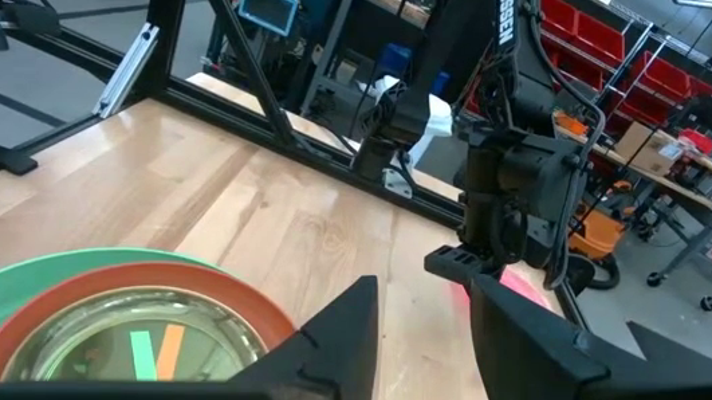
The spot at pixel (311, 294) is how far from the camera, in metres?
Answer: 0.47
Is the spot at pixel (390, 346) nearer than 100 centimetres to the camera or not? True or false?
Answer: True
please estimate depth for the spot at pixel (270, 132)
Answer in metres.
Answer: 0.72
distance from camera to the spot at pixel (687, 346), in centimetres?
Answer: 265
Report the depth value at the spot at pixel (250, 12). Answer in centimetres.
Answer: 247
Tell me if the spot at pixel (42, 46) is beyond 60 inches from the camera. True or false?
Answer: False
